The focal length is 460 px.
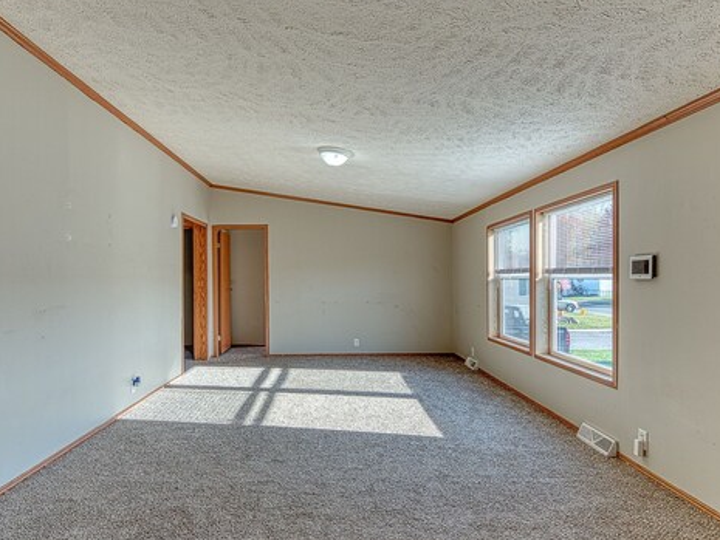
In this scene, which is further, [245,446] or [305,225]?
[305,225]

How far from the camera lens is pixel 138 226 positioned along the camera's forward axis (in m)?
3.99

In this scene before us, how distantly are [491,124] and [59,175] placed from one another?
281 centimetres

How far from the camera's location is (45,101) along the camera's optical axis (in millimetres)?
2676

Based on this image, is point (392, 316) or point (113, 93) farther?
point (392, 316)

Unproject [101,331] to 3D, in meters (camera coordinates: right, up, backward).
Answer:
(-1.97, -0.47, -3.30)

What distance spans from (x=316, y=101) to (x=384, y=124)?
1.80 feet

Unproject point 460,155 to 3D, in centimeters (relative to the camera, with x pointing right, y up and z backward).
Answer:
(79, 92, -380)

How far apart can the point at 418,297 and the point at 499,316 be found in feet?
5.23

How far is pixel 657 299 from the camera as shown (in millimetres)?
2799

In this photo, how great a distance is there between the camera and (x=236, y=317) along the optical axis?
25.4ft

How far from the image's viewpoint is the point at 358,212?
22.4 feet

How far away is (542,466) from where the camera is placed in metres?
2.91

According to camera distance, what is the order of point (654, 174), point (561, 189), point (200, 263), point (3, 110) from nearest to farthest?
point (3, 110) < point (654, 174) < point (561, 189) < point (200, 263)

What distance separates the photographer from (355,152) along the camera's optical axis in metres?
4.06

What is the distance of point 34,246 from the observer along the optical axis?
2541mm

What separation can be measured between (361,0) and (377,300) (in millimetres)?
5205

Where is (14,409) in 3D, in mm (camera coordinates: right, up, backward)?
(-1905, -768, -2348)

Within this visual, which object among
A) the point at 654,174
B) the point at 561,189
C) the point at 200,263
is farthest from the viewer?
the point at 200,263

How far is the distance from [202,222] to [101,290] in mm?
2839

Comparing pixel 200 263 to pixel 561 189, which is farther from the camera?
pixel 200 263

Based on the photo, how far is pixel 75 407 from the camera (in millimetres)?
2945

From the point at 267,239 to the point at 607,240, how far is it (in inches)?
177
